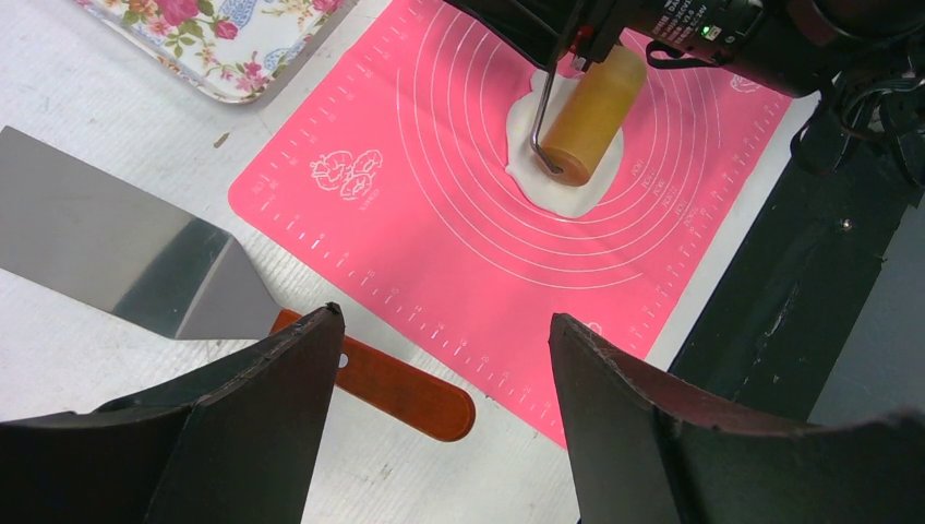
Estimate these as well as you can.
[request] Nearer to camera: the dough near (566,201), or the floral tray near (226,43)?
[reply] the floral tray
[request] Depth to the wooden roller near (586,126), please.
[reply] approximately 30.7 centimetres
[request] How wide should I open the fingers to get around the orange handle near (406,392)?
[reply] approximately 2.5 centimetres
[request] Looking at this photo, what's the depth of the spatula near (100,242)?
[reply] approximately 26.9 centimetres
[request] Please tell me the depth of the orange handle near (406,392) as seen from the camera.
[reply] approximately 22.5 centimetres
